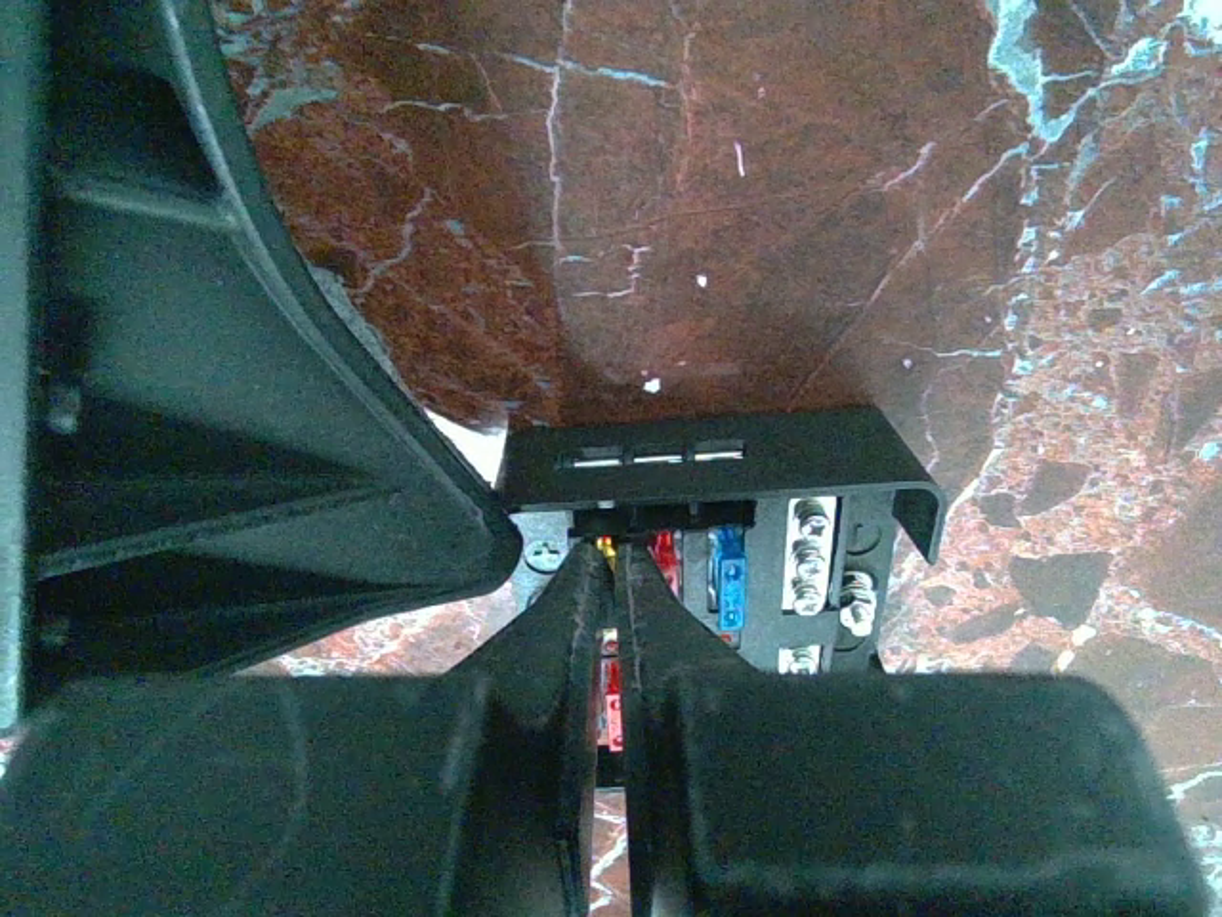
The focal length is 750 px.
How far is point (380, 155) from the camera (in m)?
0.138
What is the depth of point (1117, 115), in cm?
13.6
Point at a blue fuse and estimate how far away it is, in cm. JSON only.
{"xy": [728, 554], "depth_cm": 15.0}
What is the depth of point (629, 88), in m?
0.133
